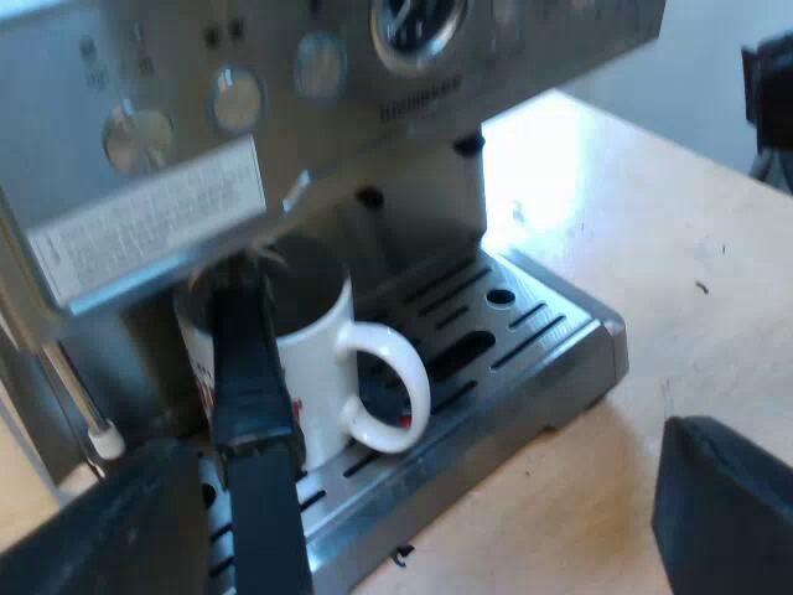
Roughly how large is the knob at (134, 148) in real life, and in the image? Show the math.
Actual span ≈ 1.8 cm
Edge pixels: (128, 172), (147, 108)
Span in the image = √((147 − 128)² + (172 − 108)²) = 67 px
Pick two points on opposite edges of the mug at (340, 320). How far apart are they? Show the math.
Actual span ≈ 10.6 cm
Edge pixels: (321, 244), (373, 449)
Span in the image = √((373 − 321)² + (449 − 244)²) = 211 px
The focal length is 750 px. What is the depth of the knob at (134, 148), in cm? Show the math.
Depth = focal length × actual span / span in the image = 750 × 1.8 / 67 = 20.1 cm
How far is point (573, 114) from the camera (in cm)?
76.9
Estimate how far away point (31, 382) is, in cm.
35.4
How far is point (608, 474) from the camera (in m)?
0.45
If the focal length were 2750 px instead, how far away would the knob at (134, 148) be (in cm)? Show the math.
Depth = focal length × actual span / span in the image = 2750 × 1.8 / 67 = 73.9 cm
